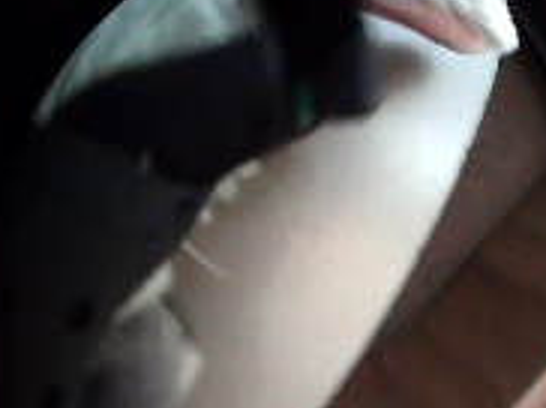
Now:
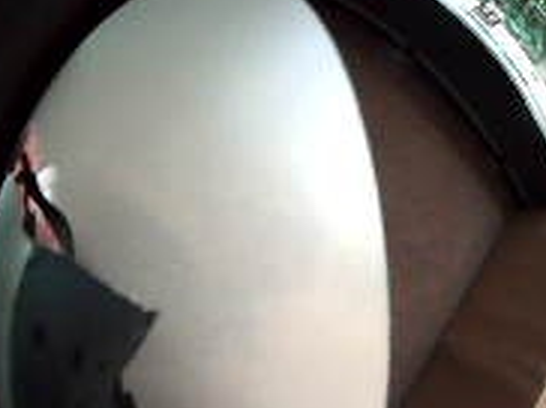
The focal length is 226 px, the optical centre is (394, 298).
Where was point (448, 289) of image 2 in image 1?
[493, 200]
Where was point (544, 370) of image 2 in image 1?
out of view
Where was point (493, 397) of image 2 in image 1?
[530, 315]
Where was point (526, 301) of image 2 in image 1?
out of view
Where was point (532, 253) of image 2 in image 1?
out of view
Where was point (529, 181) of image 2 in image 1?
out of view
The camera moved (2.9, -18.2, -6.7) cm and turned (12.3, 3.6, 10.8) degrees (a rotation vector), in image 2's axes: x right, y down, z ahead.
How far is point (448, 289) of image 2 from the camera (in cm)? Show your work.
In image 1: (493, 200)
Lens distortion: too large to triangulate
Depth: about 78.8 cm
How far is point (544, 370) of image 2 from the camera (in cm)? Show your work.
In image 1: out of view, so can't triangulate
Depth: about 49.6 cm
